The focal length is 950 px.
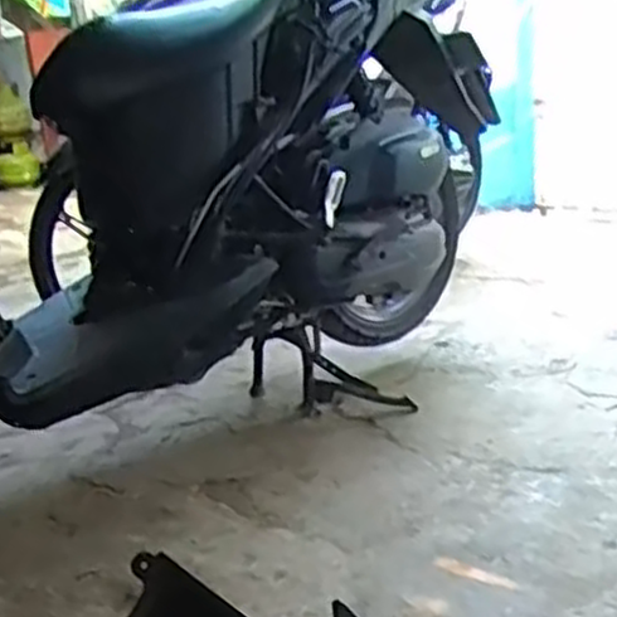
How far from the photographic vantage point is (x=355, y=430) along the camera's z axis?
1863mm

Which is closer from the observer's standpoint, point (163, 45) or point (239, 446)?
point (163, 45)

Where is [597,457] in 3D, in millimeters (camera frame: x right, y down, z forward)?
(496, 261, 1668)

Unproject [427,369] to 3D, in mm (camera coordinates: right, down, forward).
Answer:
(266, 143, 2185)

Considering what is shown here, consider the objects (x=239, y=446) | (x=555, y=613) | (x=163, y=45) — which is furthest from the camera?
(x=239, y=446)

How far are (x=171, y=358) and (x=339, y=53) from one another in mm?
659

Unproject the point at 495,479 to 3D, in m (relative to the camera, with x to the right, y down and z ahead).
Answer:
(0.311, 0.288, 1.599)

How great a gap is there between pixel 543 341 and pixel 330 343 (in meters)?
0.55

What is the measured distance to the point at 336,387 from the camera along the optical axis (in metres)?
1.99

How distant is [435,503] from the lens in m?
1.54

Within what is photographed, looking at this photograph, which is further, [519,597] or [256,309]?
[256,309]

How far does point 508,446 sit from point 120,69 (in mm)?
931

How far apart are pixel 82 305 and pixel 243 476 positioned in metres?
0.46

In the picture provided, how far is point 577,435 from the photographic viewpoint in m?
1.76

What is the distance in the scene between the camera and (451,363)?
220.8 centimetres

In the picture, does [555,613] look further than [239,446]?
No

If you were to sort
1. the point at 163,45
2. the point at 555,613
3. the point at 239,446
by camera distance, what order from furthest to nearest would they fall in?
the point at 239,446 > the point at 163,45 > the point at 555,613

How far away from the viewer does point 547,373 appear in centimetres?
211.5

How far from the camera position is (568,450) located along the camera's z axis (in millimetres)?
1705

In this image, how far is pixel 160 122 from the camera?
5.478ft

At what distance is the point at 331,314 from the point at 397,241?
19.6cm

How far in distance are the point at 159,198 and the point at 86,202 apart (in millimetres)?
142

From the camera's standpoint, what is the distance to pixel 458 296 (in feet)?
9.15
